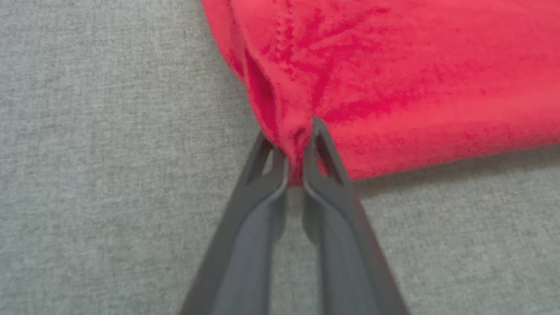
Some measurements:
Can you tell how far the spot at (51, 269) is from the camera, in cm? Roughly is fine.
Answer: 11 centimeters.
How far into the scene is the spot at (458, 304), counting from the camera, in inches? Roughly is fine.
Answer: 5 inches.
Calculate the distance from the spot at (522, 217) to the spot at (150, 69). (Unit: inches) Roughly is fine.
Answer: 5 inches.
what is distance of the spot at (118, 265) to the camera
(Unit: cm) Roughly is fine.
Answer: 11 centimeters.
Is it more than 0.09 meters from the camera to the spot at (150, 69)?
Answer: Yes.
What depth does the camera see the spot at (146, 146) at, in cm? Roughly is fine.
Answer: 12 centimeters.
